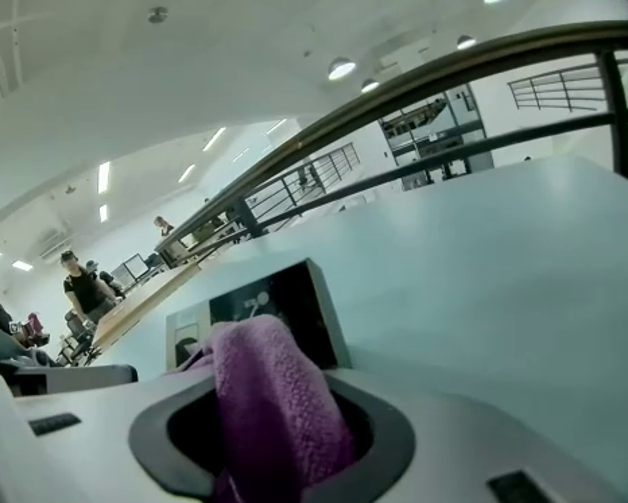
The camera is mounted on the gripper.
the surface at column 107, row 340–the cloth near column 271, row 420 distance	131.2 cm
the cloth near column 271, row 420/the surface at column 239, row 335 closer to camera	The cloth near column 271, row 420
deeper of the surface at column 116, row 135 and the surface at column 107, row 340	The surface at column 116, row 135
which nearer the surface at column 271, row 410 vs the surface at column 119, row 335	The surface at column 271, row 410
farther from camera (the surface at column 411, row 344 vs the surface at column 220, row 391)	The surface at column 411, row 344
